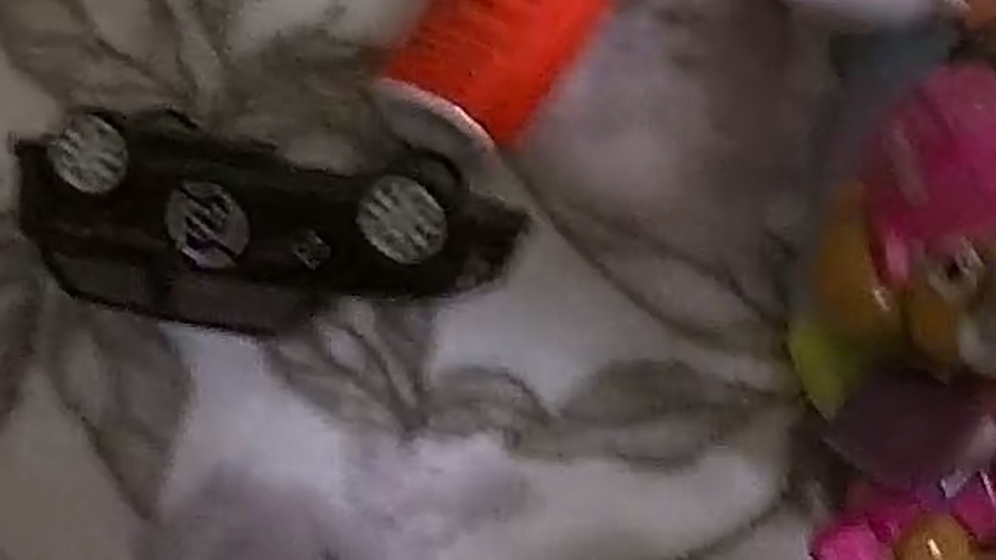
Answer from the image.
If the hand sits mid-frame, which side of it, left or right, has less room to spare because of the toy car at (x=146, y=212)? Answer in JSON.
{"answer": "left"}
Turn this picture through a full turn: is the toy car then on the right or left of it? Answer in JSON.
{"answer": "left"}
